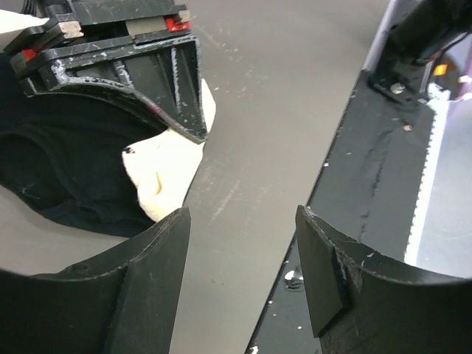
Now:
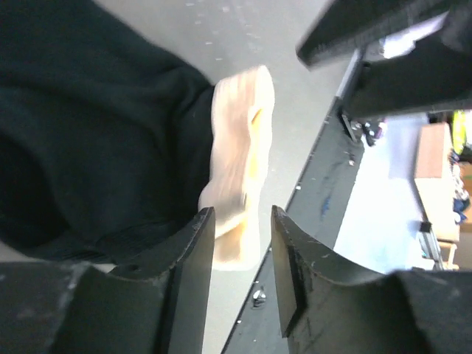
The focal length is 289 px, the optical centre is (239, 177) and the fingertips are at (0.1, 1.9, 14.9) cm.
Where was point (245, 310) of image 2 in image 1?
[277, 290]
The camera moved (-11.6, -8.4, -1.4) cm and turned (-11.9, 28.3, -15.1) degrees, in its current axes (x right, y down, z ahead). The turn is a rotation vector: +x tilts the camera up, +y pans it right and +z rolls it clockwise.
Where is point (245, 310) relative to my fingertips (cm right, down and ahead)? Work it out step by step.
Match in image 1: (277, 290)
Lens distortion: small
Without the rotation = (277, 290) rotated by (11.9, -28.3, 15.1) degrees = (108, 218)
Parallax in x = 108 − 245 = -137 px
Pixels from centre = 108 − 239 = -131 px
Depth = (focal length × move right − pixels from centre × move ahead) / parallax = (289 × (-11.6) − (-131) × (-1.4)) / (-137) = (-3352.4 − 183.4) / (-137) = -3535.8 / (-137) = 25.8 cm
Right of the camera = (x − centre x) × depth / focal length = (245 − 239) × 25.8 / 289 = 0.5 cm
Down from the camera = (y − centre y) × depth / focal length = (310 − 177) × 25.8 / 289 = 11.9 cm
From the fingertips = (right, down, depth) − fingertips = (0.5, 11.9, 25.8) − (0.1, 1.9, 14.9) = (0.4, 10.0, 10.9) cm
Would the fingertips close on that exact spot? no
